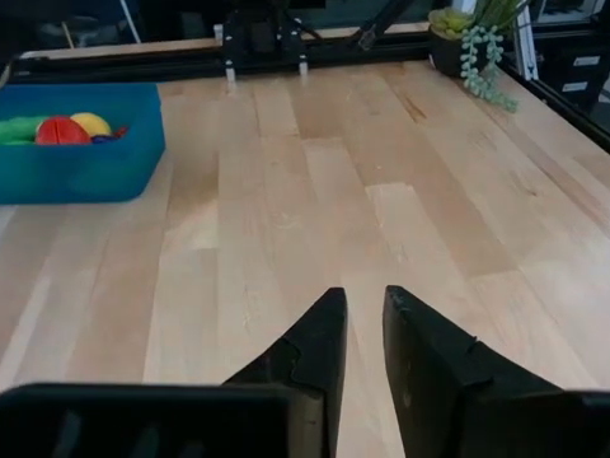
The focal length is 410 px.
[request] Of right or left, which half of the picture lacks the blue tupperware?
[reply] Right
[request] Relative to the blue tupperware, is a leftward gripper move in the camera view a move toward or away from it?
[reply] Toward
